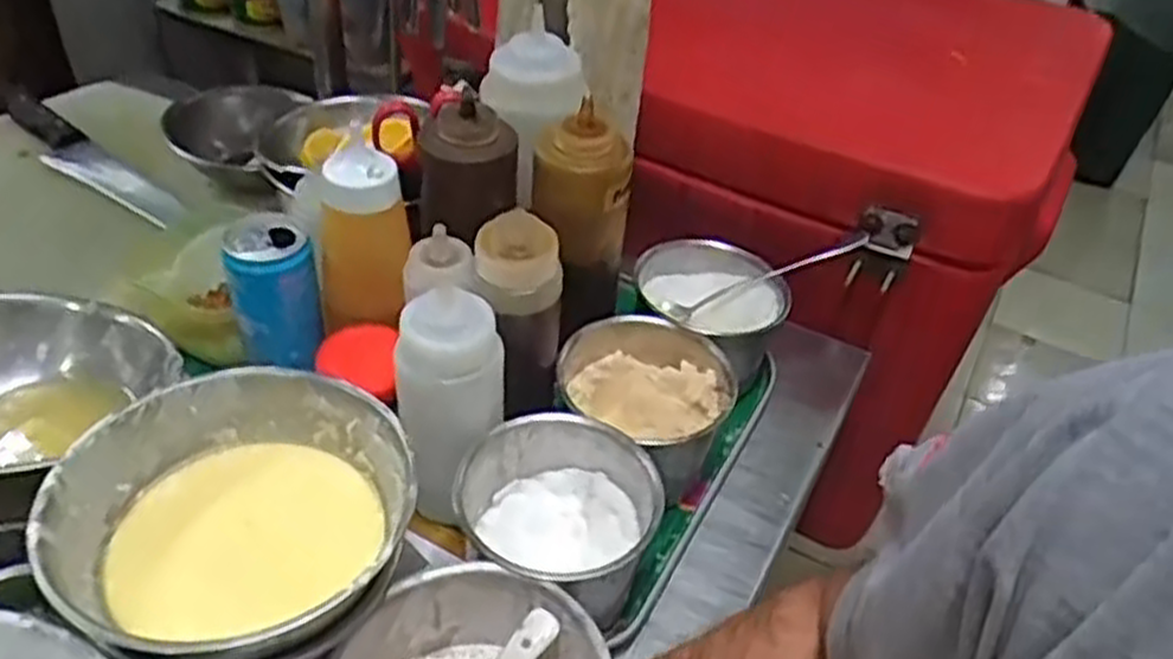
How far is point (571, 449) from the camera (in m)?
0.50
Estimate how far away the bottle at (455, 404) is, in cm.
55.5
